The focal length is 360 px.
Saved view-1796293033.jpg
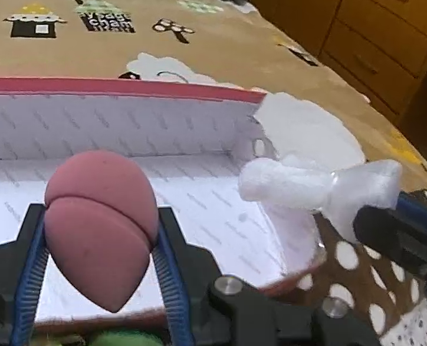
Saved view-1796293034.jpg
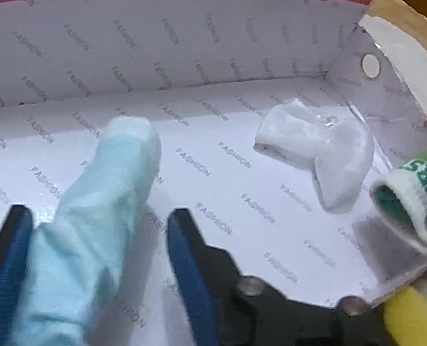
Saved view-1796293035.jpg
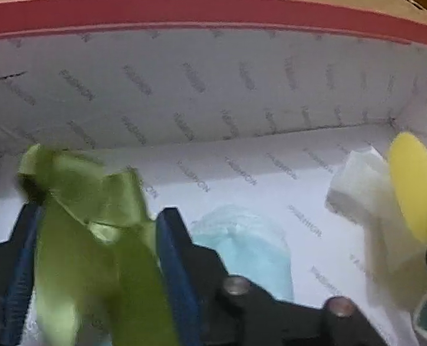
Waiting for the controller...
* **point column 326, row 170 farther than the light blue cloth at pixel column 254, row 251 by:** 79 millimeters
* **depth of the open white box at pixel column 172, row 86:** 162 millimeters
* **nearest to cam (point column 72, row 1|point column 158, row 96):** point column 72, row 1
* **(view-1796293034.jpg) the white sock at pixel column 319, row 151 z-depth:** 213 millimeters
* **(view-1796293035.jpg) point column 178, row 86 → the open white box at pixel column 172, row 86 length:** 3 millimeters
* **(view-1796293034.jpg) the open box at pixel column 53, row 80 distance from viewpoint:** 188 millimeters
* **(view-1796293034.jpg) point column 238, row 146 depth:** 218 millimeters
